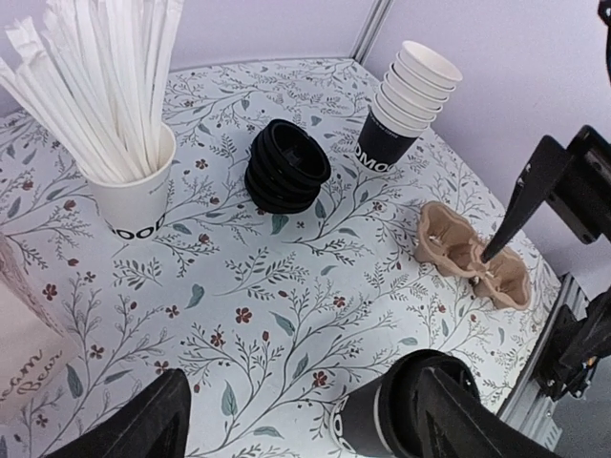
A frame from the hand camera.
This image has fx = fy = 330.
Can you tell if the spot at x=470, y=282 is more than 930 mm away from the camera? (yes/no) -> No.
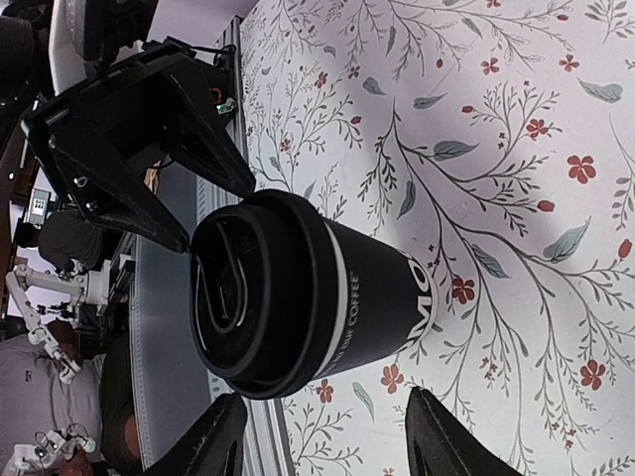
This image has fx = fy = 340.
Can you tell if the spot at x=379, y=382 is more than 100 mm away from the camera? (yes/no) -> Yes.
